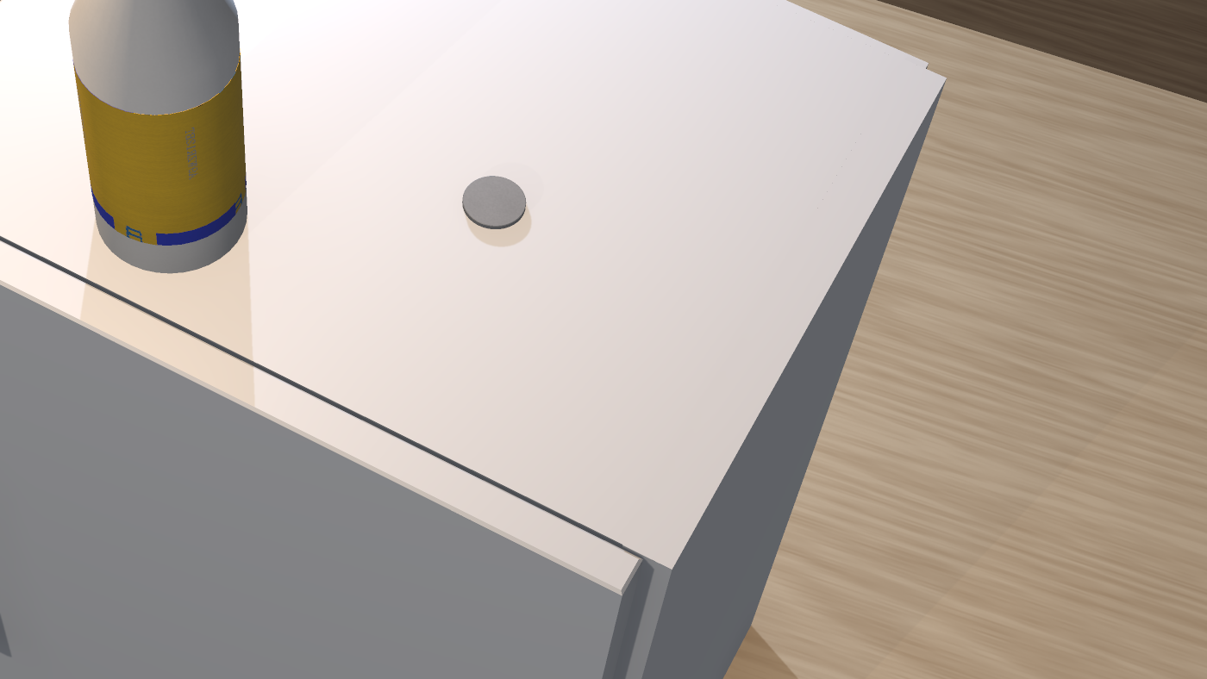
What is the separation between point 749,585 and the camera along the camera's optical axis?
3.240 feet

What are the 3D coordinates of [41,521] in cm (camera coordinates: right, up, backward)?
(-20.8, -6.8, -81.3)

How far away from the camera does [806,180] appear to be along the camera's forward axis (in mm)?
741

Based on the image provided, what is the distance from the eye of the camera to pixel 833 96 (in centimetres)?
76.3

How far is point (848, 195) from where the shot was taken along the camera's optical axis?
29.09 inches

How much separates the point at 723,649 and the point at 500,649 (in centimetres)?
32.0

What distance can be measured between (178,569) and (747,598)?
319 mm

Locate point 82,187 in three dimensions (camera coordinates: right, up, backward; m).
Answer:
(-0.168, 0.049, -0.708)

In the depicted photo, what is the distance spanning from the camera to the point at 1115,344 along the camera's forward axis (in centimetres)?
125.2

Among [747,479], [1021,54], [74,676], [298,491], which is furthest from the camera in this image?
[1021,54]

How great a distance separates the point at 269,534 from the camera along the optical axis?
0.729 meters

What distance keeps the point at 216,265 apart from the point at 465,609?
0.135 m

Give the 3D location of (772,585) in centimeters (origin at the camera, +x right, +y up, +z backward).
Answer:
(8.8, -12.8, -114.1)

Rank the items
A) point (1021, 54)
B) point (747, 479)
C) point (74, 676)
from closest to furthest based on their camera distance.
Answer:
point (747, 479) < point (74, 676) < point (1021, 54)

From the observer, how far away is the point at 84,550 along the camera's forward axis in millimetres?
815

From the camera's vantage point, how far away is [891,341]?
48.69 inches

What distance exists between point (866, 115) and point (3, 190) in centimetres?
29.1

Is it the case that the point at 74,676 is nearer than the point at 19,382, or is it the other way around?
the point at 19,382

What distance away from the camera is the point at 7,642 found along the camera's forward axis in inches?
36.66

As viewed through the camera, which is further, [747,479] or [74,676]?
[74,676]

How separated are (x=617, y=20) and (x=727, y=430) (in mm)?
171

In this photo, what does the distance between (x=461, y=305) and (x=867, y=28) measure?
0.728 meters
